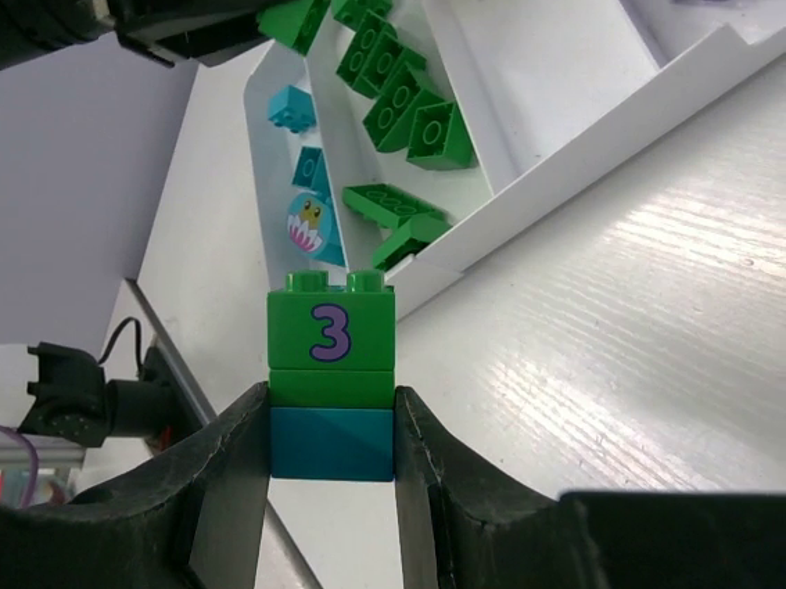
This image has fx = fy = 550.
1. Determine the physical width of the green brick at pixel x=325, y=327.
20 mm
2. Tell me how far into the scene the green brick at pixel x=325, y=327 sits, measured from the camera.
133 mm
3. Measure longest side of the green brick at pixel x=325, y=327.
31 mm
